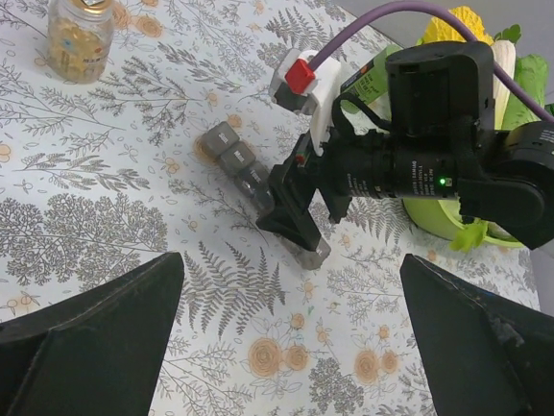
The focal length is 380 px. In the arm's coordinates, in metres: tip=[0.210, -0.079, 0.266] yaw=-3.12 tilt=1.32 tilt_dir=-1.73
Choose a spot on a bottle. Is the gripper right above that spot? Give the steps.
Bottle: pixel (80, 15)
Spot straight below the gripper: (134, 323)
Error right in the image ≈ -0.100 m
Error up in the image ≈ 0.227 m
Image right, in the arm's axes = (cos(yaw), sin(yaw)) = (cos(-3.12), sin(-3.12)) = (-1.000, -0.022)
Image up, in the arm's axes = (-sin(yaw), cos(yaw)) = (0.022, -1.000)
Move = error right × image right + error up × image up = -0.100 × (-1.000, -0.022) + 0.227 × (0.022, -1.000) = (0.105, -0.225) m
Goal = tip + move = (0.210, -0.079) + (0.105, -0.225) = (0.315, -0.304) m
Distance to move = √(0.105² + (-0.225)²) = 0.248 m
Lined up (within 0.02 m)? 0.248 ≥ 0.02, so no
